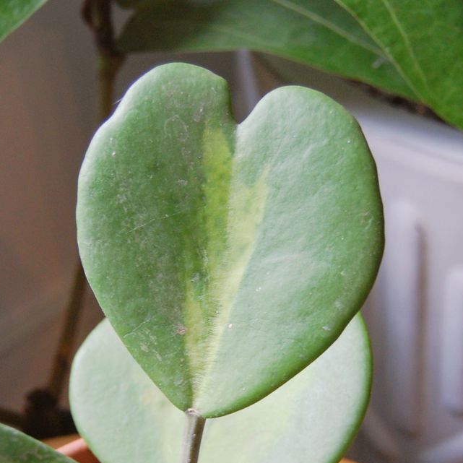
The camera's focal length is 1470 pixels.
* **the green leaf @ (226, 233) real width:** 0.08 m
* **the green leaf @ (226, 233) distance from viewpoint:** 0.37 m
